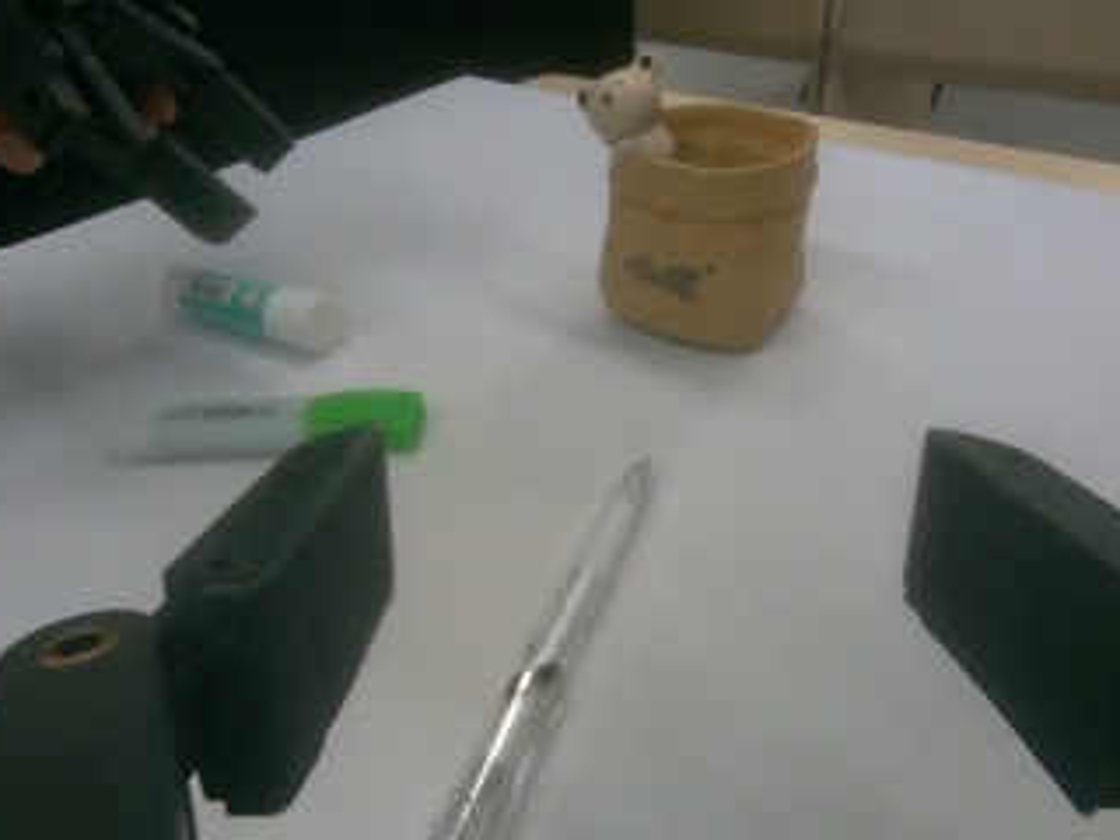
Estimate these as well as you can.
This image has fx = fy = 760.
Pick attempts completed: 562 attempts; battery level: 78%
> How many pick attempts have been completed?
A total of 562 pick attempts have been completed.
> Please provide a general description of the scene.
A white surface holds a clear pen, a marker with a green cap, a white and teal tube, and a tan holder decorated with a small bear figure. Two dark gripper jaws frame the foreground, and another dark gripper-like device is visible at the upper left with fingers behind it.
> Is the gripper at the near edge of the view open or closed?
It is open.
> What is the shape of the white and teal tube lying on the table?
The tube is cylindrical.
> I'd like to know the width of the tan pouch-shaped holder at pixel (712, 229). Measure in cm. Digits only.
7.3
